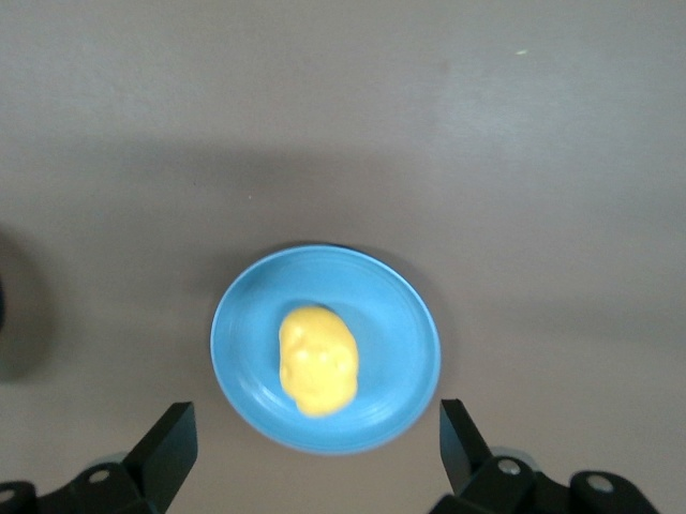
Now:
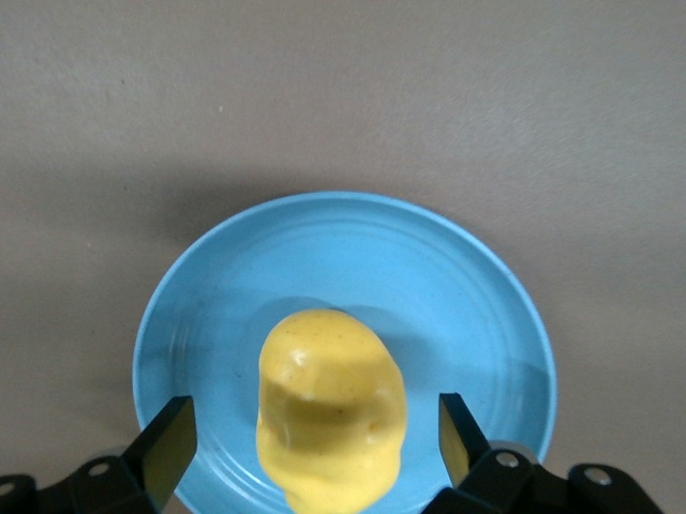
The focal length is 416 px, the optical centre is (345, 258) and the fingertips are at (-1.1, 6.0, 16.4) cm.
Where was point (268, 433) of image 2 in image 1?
[285, 371]
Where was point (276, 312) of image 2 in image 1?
[287, 307]
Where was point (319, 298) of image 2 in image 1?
[311, 298]
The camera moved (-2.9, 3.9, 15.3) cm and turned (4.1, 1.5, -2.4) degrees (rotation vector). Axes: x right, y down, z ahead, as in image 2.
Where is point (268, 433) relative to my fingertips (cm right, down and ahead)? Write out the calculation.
Match in image 1: (285, 371)
Lens distortion: small
Without the rotation = (285, 371) rotated by (-4.1, -1.5, 2.4) degrees = (267, 401)
Shift in y = 401 - 433 = -32 px
Pixels from centre = 401 - 258 = 143 px
Depth = (focal length × move down - pixels from centre × move ahead) / shift = (416 × 3.9 - 143 × 15.3) / (-32) = (1622.4 - 2187.9) / (-32) = -565.5 / (-32) = 17.7 cm
Right of the camera = (x - centre x) × depth / focal length = (268 - 345) × 17.7 / 416 = -3.3 cm
Down from the camera = (y - centre y) × depth / focal length = (433 - 258) × 17.7 / 416 = 7.4 cm
From the fingertips = (right, down, depth) - fingertips = (-3.3, 7.4, 17.7) - (-1.1, 6.0, 16.4) = (-2.2, 1.4, 1.3) cm
If I closed now, would that point be between the fingertips? maybe
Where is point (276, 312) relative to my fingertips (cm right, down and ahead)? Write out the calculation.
Match in image 1: (287, 307)
Lens distortion: small
Without the rotation = (287, 307) rotated by (-4.1, -1.5, 2.4) degrees = (272, 335)
Shift in y = 335 - 312 = 23 px
Pixels from centre = 335 - 258 = 77 px
Depth = (focal length × move down - pixels from centre × move ahead) / shift = (416 × 3.9 - 77 × 15.3) / 23 = (1622.4 - 1178.1) / 23 = 444.3 / 23 = 19.3 cm
Right of the camera = (x - centre x) × depth / focal length = (276 - 345) × 19.3 / 416 = -3.2 cm
Down from the camera = (y - centre y) × depth / focal length = (312 - 258) × 19.3 / 416 = 2.5 cm
From the fingertips = (right, down, depth) - fingertips = (-3.2, 2.5, 19.3) - (-1.1, 6.0, 16.4) = (-2.1, -3.5, 2.9) cm
If I closed now, would that point be between the fingertips? no
